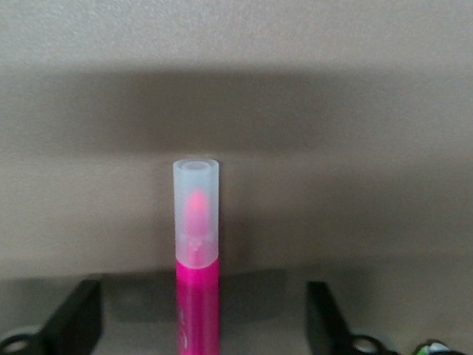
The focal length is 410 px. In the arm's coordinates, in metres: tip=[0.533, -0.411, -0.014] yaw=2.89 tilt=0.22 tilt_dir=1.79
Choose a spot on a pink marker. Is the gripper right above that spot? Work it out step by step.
Pink marker: pixel (196, 307)
Where the gripper would land: (204, 295)
Error right in the image ≈ -0.004 m
Error up in the image ≈ 0.006 m (as if seen from straight overhead; perspective puts the point's pixel below the landing spot)
Image right, in the arm's axes = (cos(yaw), sin(yaw)) = (cos(2.89), sin(2.89)) = (-0.969, 0.249)
Image up, in the arm's axes = (-sin(yaw), cos(yaw)) = (-0.249, -0.969)
Move = error right · image right + error up · image up = -0.004 · (-0.969, 0.249) + 0.006 · (-0.249, -0.969) = (0.002, -0.007) m
Target = tip + move = (0.533, -0.411) + (0.002, -0.007) = (0.535, -0.418) m
Distance to move = √(0.002² + (-0.007)²) = 0.007 m
Lined up (within 0.02 m)? 0.007 < 0.02, so yes
